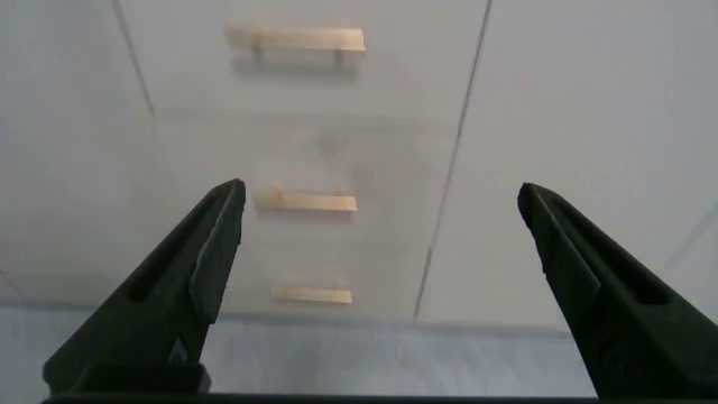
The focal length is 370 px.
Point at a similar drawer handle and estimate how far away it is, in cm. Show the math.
Location: (275, 200)
Opposite edges: (254, 197), (356, 202)
Size in pixels = √((356 − 254)² + (202 − 197)²) = 102 px
Actual size ≈ 15.7 cm
Depth = focal length × actual size / size in pixels = 370 × 15.7 / 102 = 57.0 cm
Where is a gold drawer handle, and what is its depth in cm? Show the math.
Location: (287, 293)
Opposite edges: (270, 292), (351, 296)
Size in pixels = √((351 − 270)² + (296 − 292)²) = 81 px
Actual size ≈ 15.8 cm
Depth = focal length × actual size / size in pixels = 370 × 15.8 / 81 = 72.2 cm
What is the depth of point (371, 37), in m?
0.414
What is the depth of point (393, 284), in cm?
70.6
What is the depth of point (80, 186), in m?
0.564
